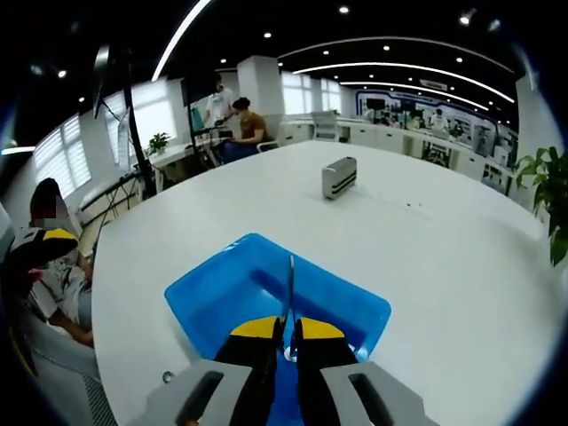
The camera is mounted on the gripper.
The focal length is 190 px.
what's the gap in depth from the spot at (437, 219) to the spot at (192, 115)
Use centimetres. -> About 108.9 centimetres.
what's the gap in depth from the container located at (222, 293) to the spot at (209, 187)
Use centimetres. -> About 31.7 centimetres.
what's the gap in depth from the spot at (135, 215) to the spot at (255, 70)
Use centimetres. -> About 226.5 centimetres.
From where this photo was taken, how far away is the spot at (421, 96) (centimetres)? -> About 336.4 centimetres.
Judge whether the spot at (412, 98) lies more than 200 centimetres away from the camera. -> Yes.
How far is it from the container located at (222, 293) over to the spot at (192, 115) (centimetres)? -> About 182.9 centimetres.
